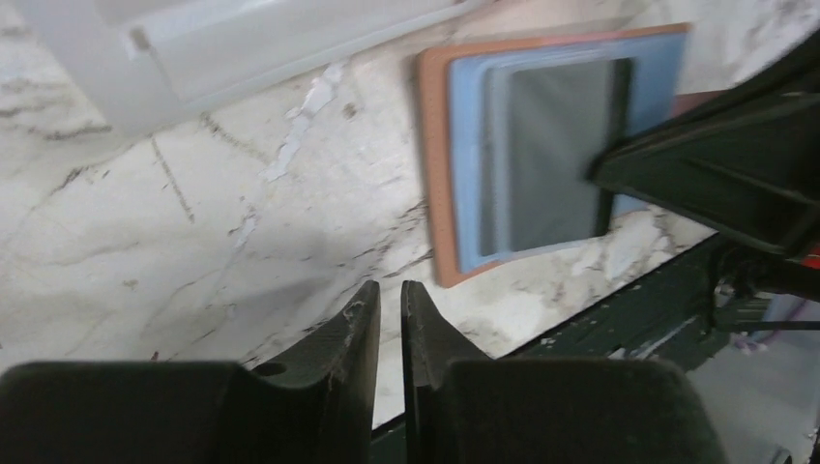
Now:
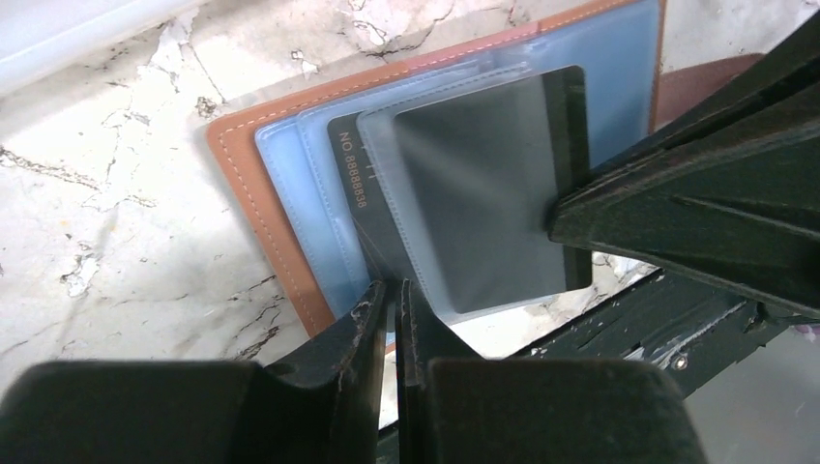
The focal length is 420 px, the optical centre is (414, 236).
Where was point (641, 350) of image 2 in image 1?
[622, 350]
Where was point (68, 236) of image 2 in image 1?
[241, 198]
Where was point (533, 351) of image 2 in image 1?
[543, 341]
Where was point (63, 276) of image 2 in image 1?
[230, 231]
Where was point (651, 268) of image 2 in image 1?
[631, 276]
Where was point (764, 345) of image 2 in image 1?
[712, 356]
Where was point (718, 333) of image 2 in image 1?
[679, 342]
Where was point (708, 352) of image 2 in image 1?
[671, 358]
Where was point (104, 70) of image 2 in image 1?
[293, 77]
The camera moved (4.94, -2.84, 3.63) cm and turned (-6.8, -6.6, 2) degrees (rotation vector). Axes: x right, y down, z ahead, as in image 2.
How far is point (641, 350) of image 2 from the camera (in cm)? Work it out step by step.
Same point in image 1: (622, 350)
Lens distortion: small
Without the rotation = (622, 350) rotated by (6.8, 6.6, -2) degrees = (683, 295)
Parallax in y = 295 − 350 = -55 px
Pixels from centre = 295 − 236 = 59 px
Depth = (focal length × move down − pixels from centre × move ahead) ÷ parallax = (420 × (-2.84) − 59 × 3.63) ÷ (-55) = (-1192.8 − 214.17) ÷ (-55) = -1406.97 ÷ (-55) = 25.6 cm
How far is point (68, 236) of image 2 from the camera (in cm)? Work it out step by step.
Same point in image 1: (241, 198)
Lens distortion: small
Without the rotation = (241, 198) rotated by (6.8, 6.6, -2) degrees = (291, 155)
Parallax in x = 291 − 68 = 223 px
Pixels from centre = 291 − 414 = -123 px
Depth = (focal length × move right − pixels from centre × move ahead) ÷ parallax = (420 × 4.94 − (-123) × 3.63) ÷ 223 = (2074.8 − (-446.49)) ÷ 223 = 2521.29 ÷ 223 = 11.3 cm
